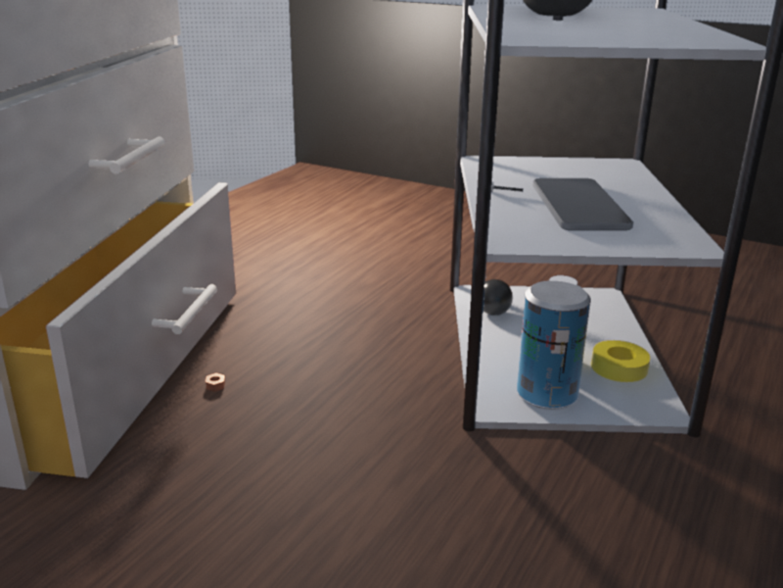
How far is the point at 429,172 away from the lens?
154.8 cm

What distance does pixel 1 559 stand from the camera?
0.643 m

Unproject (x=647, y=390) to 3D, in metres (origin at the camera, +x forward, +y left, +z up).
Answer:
(0.871, -0.280, -0.106)

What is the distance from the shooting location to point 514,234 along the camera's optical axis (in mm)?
779

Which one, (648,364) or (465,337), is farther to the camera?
(465,337)

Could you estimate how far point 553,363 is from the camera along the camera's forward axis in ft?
2.645

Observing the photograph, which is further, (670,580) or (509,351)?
(509,351)

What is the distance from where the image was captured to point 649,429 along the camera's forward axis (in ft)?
2.663

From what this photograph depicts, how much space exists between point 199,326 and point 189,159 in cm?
21.2

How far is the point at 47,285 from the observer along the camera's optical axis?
0.964m

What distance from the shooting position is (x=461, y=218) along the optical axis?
3.497 ft

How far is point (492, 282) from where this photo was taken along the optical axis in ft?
3.316

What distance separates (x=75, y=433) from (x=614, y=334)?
0.629 meters

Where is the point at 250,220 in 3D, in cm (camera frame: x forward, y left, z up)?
(136.2, 24.2, 12.5)

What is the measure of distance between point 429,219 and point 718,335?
693mm

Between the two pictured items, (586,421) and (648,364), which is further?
(648,364)

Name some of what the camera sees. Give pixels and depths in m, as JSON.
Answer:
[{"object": "ball", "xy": [497, 297], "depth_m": 1.001}]

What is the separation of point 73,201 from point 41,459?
0.238m
